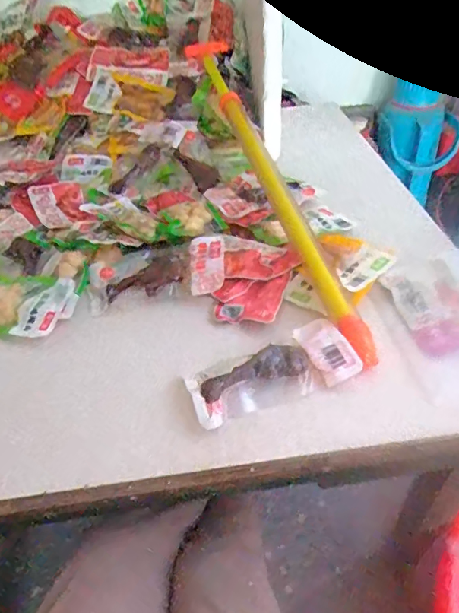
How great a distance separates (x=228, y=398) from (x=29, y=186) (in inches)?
18.70

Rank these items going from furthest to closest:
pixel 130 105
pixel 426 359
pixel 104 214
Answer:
pixel 130 105 > pixel 104 214 > pixel 426 359

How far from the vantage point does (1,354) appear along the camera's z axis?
0.51 meters

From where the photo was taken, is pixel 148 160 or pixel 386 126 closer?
pixel 148 160

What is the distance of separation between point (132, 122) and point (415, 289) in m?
0.51

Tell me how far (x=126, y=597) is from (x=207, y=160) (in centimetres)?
56.9

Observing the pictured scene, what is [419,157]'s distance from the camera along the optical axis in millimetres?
1093

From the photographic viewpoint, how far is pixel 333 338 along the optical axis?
457 millimetres

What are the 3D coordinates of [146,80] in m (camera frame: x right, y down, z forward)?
(-0.136, -0.371, 0.760)

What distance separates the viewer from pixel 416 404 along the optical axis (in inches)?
16.95

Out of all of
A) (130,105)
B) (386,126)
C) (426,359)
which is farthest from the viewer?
(386,126)

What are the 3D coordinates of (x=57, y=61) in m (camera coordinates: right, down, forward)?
(-0.289, -0.412, 0.780)

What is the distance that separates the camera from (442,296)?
0.50m

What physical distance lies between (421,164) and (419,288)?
0.70 meters

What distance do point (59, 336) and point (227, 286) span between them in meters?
0.20

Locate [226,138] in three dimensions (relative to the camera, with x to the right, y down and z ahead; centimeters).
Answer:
(-0.4, -26.2, 72.1)

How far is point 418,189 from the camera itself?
3.728 ft

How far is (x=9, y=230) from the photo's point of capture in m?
0.65

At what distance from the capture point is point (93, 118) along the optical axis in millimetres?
745

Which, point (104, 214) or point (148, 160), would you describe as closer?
point (104, 214)

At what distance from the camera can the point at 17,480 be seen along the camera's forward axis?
19.86 inches

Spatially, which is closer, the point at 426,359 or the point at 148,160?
the point at 426,359

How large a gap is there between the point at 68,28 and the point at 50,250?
1.494ft
